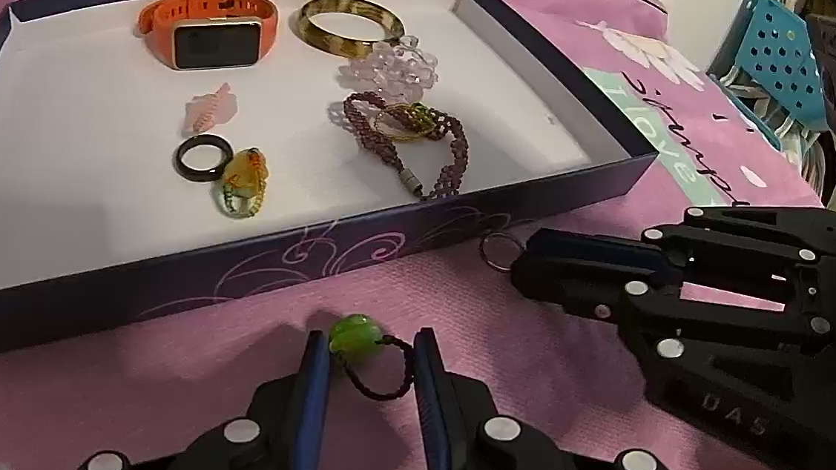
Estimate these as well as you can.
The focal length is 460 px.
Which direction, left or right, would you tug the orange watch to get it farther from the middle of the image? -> left
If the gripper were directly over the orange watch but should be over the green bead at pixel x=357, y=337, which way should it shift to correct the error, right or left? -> right
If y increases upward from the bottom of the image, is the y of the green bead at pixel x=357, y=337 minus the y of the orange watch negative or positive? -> negative
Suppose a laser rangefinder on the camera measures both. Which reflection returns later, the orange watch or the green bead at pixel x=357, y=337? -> the orange watch
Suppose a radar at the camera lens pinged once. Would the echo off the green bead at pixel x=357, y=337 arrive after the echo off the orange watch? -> no
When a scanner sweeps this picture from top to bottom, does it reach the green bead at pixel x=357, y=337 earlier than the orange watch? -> no
